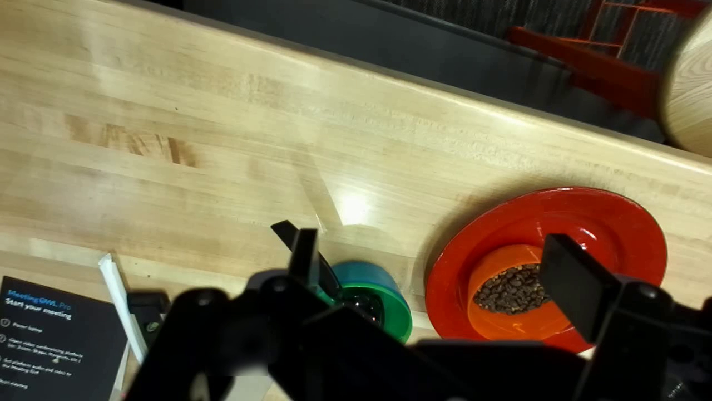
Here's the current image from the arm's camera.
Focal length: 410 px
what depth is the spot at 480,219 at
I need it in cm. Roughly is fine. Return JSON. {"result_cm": 41}
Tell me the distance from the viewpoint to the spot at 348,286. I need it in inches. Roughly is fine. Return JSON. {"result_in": 17}
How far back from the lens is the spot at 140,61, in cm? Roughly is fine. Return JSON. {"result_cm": 35}
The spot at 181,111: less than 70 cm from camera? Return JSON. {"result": true}
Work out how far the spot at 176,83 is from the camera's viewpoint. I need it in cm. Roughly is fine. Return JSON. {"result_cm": 36}
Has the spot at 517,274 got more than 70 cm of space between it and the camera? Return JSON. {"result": false}
